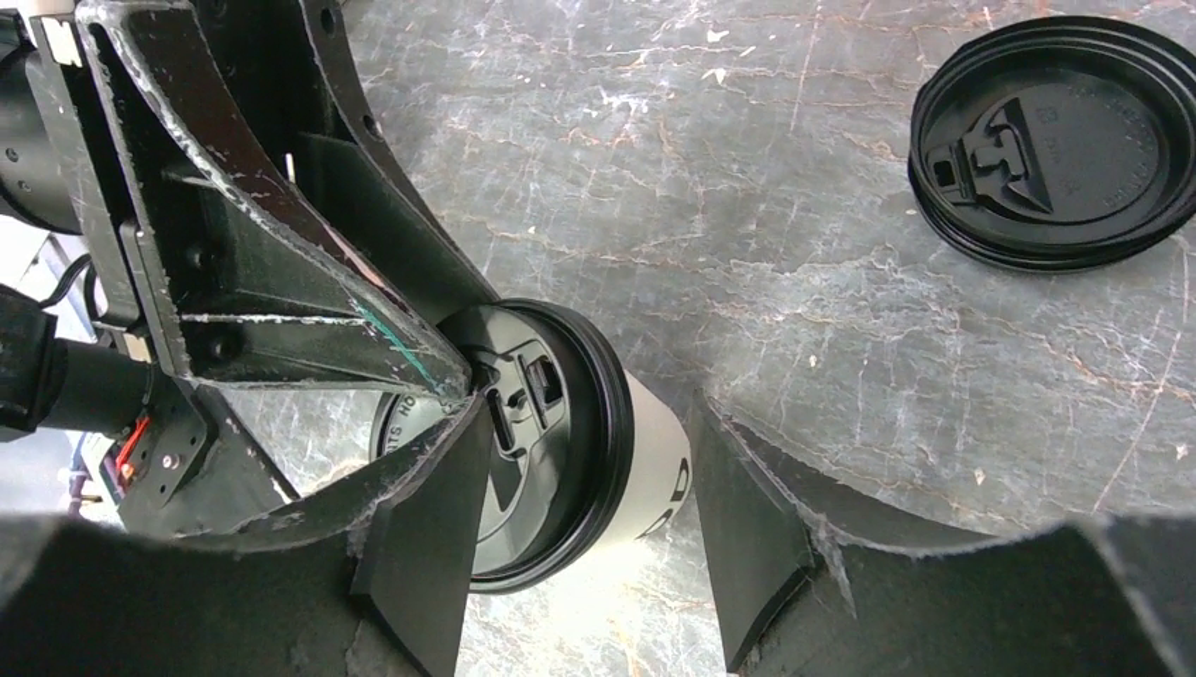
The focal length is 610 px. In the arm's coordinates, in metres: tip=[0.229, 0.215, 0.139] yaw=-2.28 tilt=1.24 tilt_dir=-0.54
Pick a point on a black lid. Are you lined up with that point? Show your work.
Black lid: pixel (1052, 130)
Spot straight below the gripper: (620, 421)
Gap right in the image ≈ 0.135 m
Gap up in the image ≈ 0.111 m
Image right, in the arm's axes = (cos(yaw), sin(yaw)) = (cos(-2.28), sin(-2.28)) = (-0.651, -0.759)
Image up, in the arm's axes = (-sin(yaw), cos(yaw)) = (0.759, -0.651)
Move = gap right * image right + gap up * image up = 0.135 * (-0.651, -0.759) + 0.111 * (0.759, -0.651) = (-0.004, -0.175) m
New position = tip + move = (0.229, 0.215) + (-0.004, -0.175) = (0.225, 0.040) m
Length of the move = sqrt((-0.004)^2 + (-0.175)^2) = 0.175 m
Lined up (within 0.02 m)? 0.175 >= 0.02, so no
